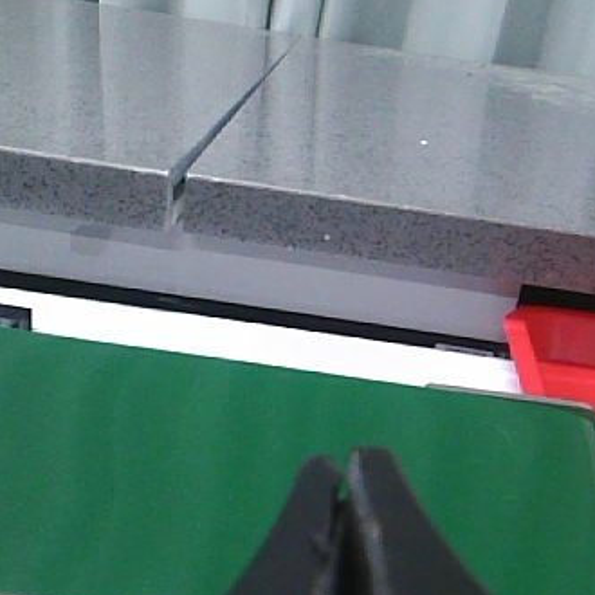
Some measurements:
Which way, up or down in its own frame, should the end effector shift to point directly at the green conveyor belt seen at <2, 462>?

down

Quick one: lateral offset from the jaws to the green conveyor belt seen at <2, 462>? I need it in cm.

12.0 cm left

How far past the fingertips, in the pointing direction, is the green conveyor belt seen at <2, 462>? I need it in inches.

6.5 in

